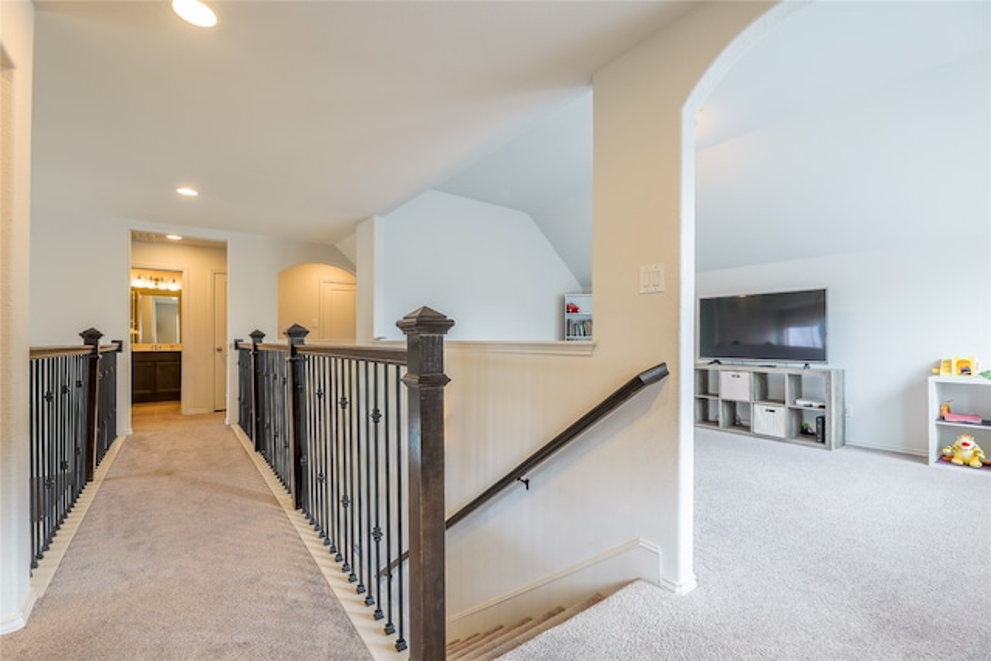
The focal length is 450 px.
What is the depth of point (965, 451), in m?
3.48
